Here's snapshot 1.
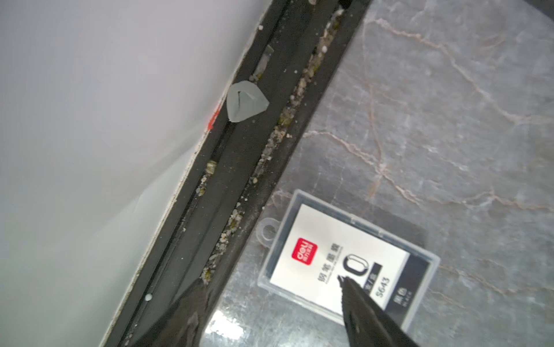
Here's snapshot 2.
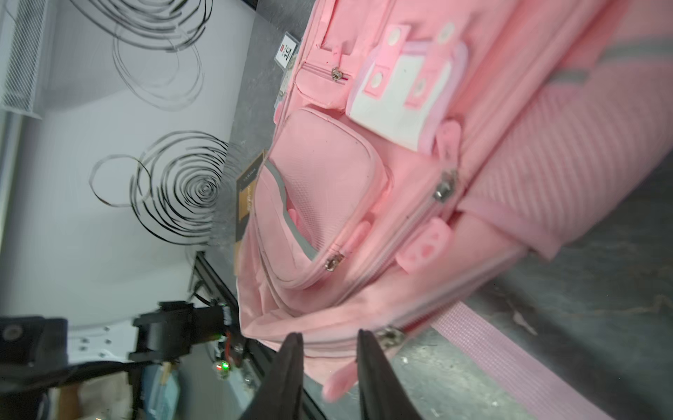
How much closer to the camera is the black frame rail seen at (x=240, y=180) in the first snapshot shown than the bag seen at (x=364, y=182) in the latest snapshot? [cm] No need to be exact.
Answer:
5 cm.
